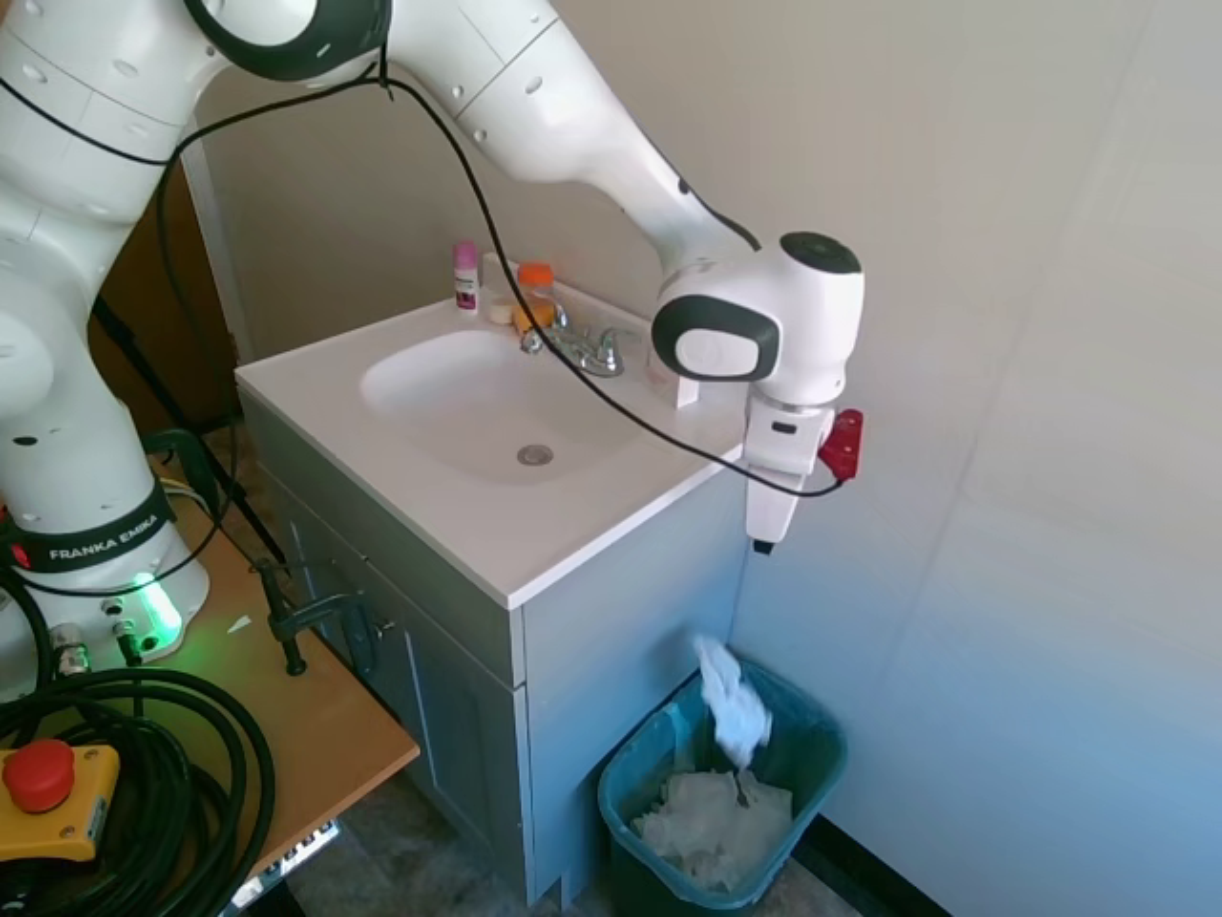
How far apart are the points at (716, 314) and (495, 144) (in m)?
0.212
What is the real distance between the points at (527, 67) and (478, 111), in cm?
4.6
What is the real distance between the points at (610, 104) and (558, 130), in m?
0.052
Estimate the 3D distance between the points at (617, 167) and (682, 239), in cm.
9.4
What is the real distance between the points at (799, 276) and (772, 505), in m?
0.201
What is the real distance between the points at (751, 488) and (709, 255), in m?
0.209
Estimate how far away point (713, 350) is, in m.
0.617
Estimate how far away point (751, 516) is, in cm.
67.8
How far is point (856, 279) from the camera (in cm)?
59.4
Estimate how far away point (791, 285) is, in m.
0.593
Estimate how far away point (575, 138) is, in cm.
53.5
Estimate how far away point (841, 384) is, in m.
0.657
